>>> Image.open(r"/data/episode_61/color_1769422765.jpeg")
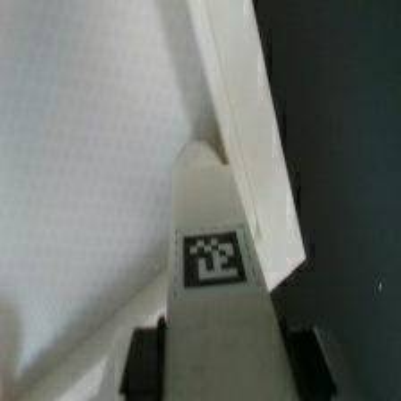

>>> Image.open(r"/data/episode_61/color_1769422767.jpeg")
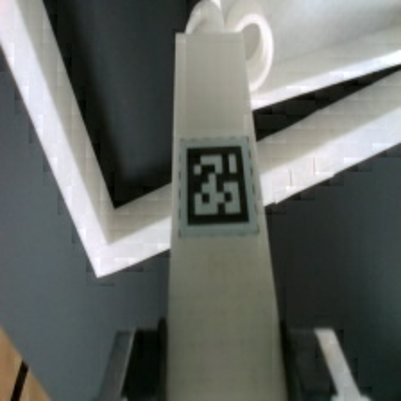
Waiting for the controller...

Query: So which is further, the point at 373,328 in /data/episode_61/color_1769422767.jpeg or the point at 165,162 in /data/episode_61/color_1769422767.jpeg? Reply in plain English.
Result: It's the point at 373,328 in /data/episode_61/color_1769422767.jpeg.
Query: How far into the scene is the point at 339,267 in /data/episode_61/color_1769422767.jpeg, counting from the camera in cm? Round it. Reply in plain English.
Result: Roughly 33 cm.
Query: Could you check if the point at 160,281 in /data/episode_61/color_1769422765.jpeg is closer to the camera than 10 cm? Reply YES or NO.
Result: NO
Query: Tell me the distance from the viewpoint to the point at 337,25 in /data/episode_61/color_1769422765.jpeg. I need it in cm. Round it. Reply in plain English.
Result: 17 cm or so.
